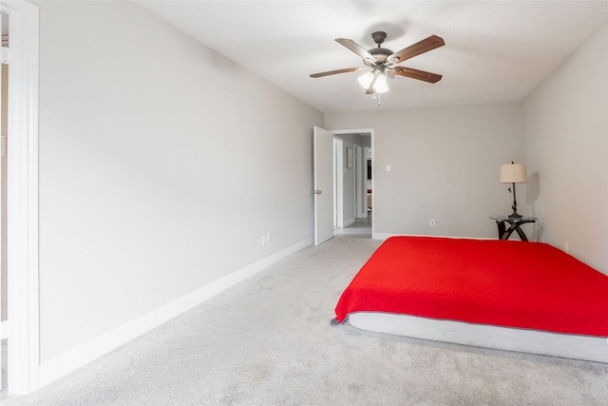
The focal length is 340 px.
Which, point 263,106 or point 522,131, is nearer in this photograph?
point 263,106

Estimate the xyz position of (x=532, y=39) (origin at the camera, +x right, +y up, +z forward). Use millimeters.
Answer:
(1927, 1378, 2865)

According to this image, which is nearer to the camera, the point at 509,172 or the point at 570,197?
the point at 570,197

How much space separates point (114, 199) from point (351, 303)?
1.66 meters

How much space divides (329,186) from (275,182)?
1.71 metres

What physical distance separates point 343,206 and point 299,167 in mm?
2582

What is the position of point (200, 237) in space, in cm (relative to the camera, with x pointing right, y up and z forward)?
(-88, -29, 290)

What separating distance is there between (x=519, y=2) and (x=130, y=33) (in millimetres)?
2592

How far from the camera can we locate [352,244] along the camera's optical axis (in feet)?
17.4

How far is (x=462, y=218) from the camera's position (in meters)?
5.41

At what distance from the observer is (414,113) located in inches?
219

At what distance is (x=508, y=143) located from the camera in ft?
16.9

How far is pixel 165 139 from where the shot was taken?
8.20 feet

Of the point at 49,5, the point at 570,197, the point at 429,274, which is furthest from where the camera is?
the point at 570,197

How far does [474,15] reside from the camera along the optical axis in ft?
8.05

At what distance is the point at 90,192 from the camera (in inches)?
76.9

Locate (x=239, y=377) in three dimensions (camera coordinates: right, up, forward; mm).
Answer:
(-332, -905, 1760)

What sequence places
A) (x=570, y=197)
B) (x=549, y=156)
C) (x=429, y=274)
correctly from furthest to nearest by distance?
(x=549, y=156) → (x=570, y=197) → (x=429, y=274)

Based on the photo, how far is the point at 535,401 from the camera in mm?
1540

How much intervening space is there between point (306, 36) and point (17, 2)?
1.85 metres

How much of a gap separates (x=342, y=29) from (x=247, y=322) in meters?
2.33

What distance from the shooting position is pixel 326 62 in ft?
11.0

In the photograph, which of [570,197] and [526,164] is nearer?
[570,197]
